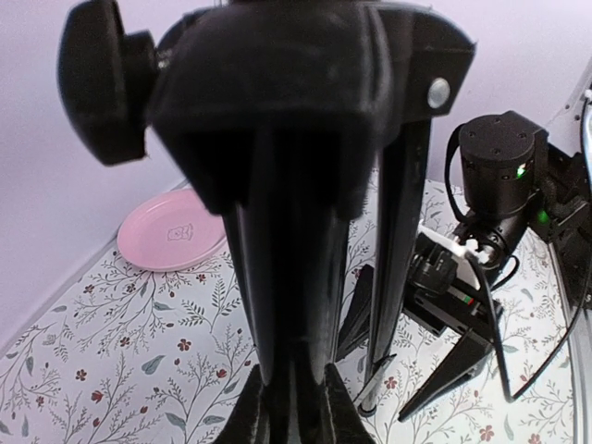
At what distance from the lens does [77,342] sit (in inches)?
12.81

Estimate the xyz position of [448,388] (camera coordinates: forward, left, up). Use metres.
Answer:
(0.181, -0.109, -0.120)

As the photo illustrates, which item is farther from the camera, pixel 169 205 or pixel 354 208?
pixel 169 205

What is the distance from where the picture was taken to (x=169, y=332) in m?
0.349

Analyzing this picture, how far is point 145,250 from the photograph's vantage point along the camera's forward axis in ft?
1.486

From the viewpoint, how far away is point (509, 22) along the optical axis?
40.4 centimetres

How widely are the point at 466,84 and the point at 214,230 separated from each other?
538 millimetres

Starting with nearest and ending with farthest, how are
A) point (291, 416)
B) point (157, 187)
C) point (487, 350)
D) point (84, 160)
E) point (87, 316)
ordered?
point (291, 416)
point (487, 350)
point (87, 316)
point (84, 160)
point (157, 187)

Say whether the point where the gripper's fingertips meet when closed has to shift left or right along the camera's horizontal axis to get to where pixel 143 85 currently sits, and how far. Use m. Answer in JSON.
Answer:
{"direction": "left", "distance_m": 0.021}

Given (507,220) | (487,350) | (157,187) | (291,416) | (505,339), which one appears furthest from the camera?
(157,187)

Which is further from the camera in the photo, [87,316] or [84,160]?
[84,160]

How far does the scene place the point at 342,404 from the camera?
0.064 metres

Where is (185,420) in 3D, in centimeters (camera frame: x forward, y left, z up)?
(26.3, 10.9, -20.6)

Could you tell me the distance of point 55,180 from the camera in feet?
1.249

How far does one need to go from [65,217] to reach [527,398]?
67.5 centimetres

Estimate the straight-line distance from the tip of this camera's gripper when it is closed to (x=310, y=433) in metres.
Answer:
0.036

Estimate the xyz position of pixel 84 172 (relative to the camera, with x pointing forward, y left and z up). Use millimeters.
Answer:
(428, 335, 73)

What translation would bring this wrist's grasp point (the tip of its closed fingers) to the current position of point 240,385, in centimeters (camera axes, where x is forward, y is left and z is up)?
(20.4, 5.5, -12.4)

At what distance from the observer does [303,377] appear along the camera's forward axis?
0.064 metres

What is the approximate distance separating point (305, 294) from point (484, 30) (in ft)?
2.071

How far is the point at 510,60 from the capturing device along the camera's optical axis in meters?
0.443

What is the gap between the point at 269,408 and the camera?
6.6 cm

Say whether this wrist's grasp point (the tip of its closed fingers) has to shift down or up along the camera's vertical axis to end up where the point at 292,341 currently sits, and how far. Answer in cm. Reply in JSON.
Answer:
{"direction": "up", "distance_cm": 3.0}

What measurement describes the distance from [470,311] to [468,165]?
0.099 meters

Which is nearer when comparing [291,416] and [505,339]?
[291,416]

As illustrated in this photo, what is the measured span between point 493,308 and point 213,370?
0.281 metres

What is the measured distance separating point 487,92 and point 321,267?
63.5cm
